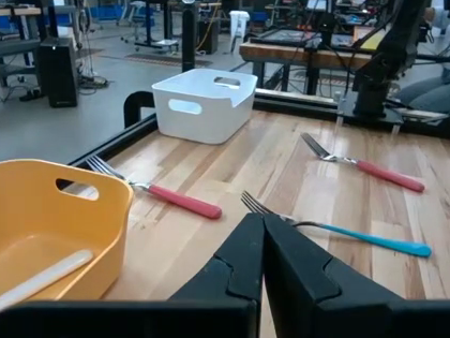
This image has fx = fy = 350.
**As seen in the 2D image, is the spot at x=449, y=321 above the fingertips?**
No.

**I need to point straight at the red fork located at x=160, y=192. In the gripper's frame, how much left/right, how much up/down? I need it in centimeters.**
To line the gripper up with the red fork located at x=160, y=192 in its own frame, it should move 9.8 centimeters left and 11.1 centimeters down.

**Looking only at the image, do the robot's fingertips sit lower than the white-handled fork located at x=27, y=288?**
No.

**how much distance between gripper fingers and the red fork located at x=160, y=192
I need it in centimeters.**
31.8 centimeters, roughly.

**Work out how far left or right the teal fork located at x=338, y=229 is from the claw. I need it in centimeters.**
10.0 centimeters right to line up with the teal fork located at x=338, y=229.

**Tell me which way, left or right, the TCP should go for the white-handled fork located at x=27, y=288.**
Left, I think.

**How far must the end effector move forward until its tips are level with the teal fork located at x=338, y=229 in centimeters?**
I'd say 22.8 centimeters.

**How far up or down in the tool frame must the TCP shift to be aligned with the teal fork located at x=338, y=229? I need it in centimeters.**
The up/down move of the end effector in its own frame that lines it up with the teal fork located at x=338, y=229 is 12.9 centimeters down.

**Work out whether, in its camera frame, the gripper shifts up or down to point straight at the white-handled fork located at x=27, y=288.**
Should be down.

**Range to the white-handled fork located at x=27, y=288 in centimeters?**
About 27.3 centimeters from the camera.

